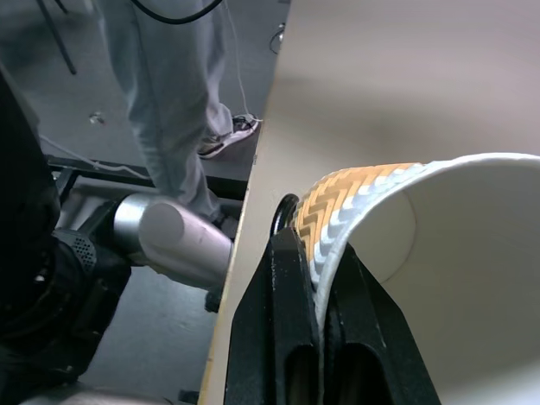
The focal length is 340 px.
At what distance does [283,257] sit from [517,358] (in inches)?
3.04

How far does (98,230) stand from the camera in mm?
378

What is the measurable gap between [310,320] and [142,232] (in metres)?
0.361

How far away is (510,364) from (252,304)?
0.265ft

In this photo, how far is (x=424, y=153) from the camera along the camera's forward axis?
12.64 inches

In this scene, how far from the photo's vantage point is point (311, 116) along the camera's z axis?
0.347 meters

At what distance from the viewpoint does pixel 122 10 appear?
570 millimetres

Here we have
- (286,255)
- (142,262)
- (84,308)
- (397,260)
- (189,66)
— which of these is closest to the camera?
(286,255)

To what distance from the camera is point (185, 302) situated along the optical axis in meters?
1.034

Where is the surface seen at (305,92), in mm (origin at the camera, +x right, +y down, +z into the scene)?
(38, -117, 365)

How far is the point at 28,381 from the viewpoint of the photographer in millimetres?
319

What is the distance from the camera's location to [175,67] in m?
0.691

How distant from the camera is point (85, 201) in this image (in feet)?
3.934

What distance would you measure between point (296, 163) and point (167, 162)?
0.630 metres

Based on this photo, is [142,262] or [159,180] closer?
[142,262]

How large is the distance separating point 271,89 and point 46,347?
1.095 ft

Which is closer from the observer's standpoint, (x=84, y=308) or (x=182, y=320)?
(x=84, y=308)

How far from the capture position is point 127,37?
0.611 m

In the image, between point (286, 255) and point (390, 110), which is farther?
point (390, 110)

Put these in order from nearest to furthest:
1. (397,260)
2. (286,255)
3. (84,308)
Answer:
(286,255) → (397,260) → (84,308)

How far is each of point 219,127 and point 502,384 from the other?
44.87 inches

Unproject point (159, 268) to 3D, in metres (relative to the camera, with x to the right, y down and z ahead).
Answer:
(-0.139, 0.083, 0.427)

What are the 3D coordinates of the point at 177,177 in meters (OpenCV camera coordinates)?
(-0.250, -0.068, 0.924)
